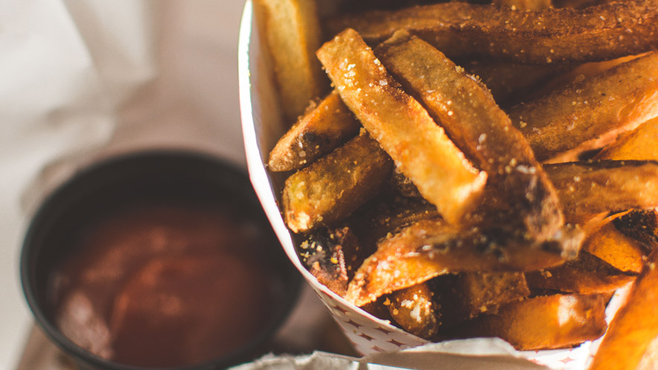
So how far away from us is the dipping sauce in this picture? Give it in cm. No need to be exact. -> Roughly 19 cm.
Planning a pinch grasp on the dipping sauce: how wide is it? Give it in cm. No need to be exact. -> Roughly 6 cm.
